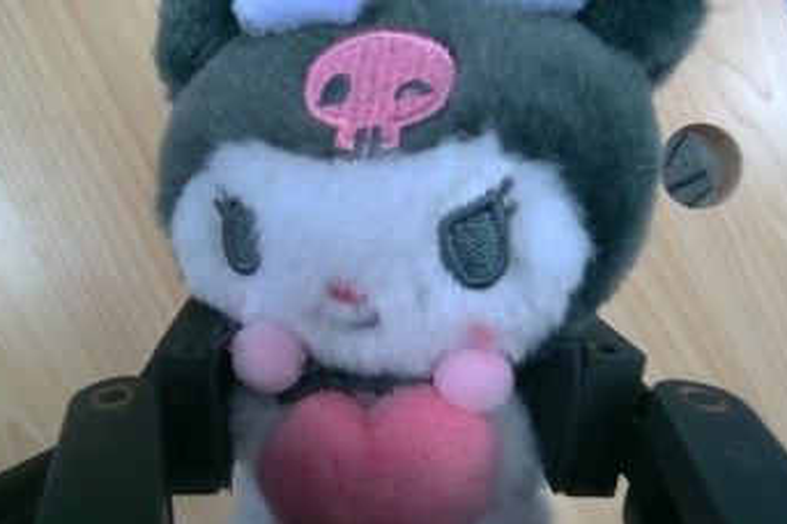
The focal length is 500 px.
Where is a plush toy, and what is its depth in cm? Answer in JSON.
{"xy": [408, 155], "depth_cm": 6.6}
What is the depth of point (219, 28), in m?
0.072
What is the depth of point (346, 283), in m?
0.071
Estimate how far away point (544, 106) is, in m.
0.064
